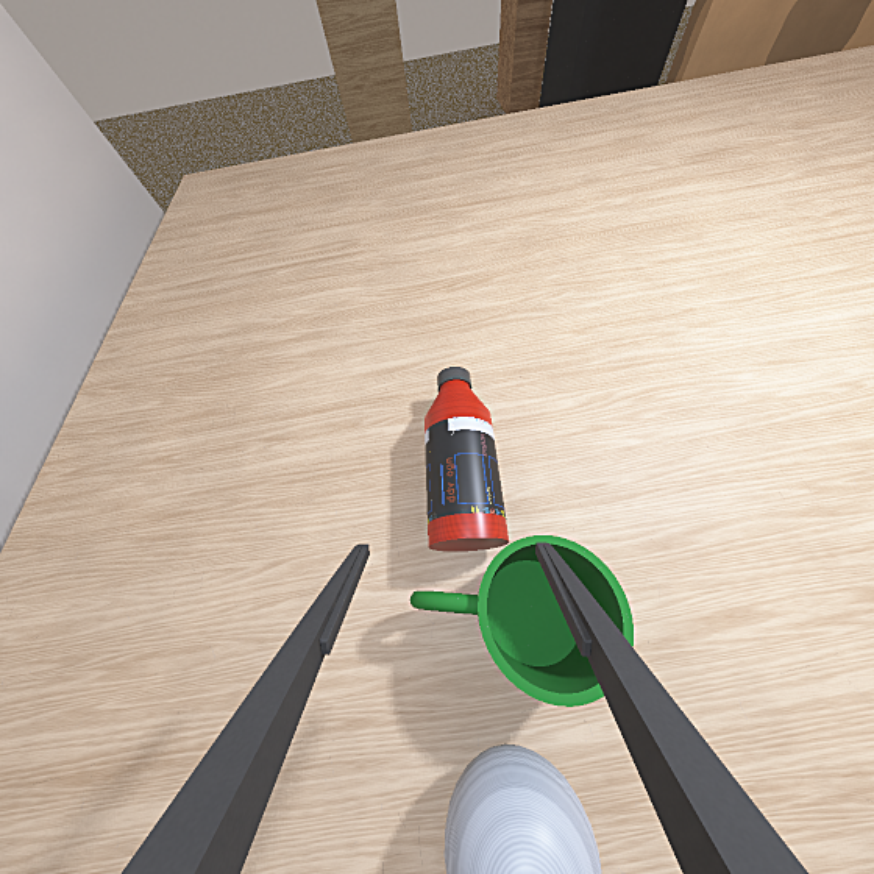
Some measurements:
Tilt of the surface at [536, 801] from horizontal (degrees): 49°
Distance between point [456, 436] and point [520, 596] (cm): 12 cm
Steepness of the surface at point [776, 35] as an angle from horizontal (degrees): 90°
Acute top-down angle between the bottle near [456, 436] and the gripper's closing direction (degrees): 87°
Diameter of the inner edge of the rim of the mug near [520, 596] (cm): 7 cm
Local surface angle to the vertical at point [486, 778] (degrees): 24°
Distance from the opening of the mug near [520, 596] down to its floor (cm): 6 cm
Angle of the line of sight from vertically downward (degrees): 28°
